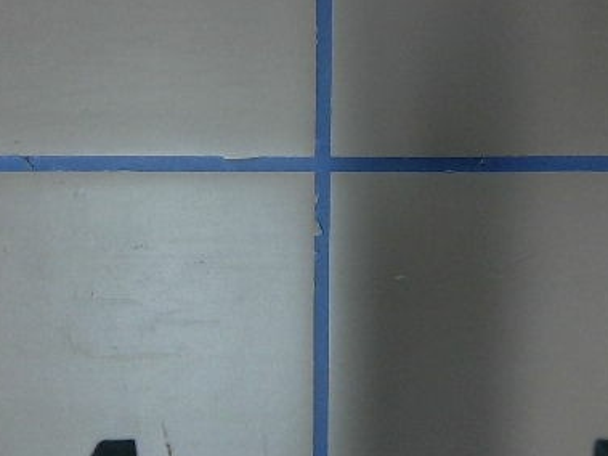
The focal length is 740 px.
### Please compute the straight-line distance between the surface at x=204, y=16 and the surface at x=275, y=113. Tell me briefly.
Approximately 7.5 centimetres.

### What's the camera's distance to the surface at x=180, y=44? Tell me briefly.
Depth: 46.6 centimetres.

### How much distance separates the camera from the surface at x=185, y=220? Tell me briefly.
I'd say 48.6 centimetres.

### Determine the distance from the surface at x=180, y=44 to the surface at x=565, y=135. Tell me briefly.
Close to 25.2 centimetres.

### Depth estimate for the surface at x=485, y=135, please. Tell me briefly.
47.1 centimetres from the camera.

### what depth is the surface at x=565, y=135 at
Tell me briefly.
Maybe 46.9 centimetres.

